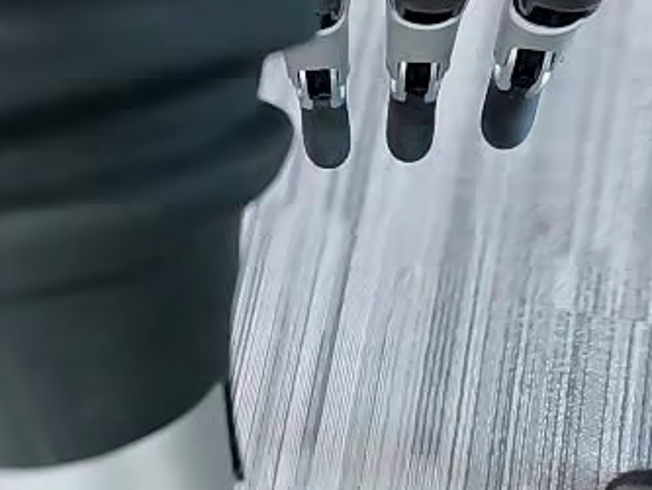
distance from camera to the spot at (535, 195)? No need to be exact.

Its depth is about 572mm.

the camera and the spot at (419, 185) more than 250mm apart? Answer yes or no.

yes

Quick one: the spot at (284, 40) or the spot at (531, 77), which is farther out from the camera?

The spot at (531, 77) lies farther out.

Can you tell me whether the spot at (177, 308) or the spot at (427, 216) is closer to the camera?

The spot at (177, 308) is nearer.

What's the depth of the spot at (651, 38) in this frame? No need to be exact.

It's about 564mm away.

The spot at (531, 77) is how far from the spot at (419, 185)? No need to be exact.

The distance is about 454mm.

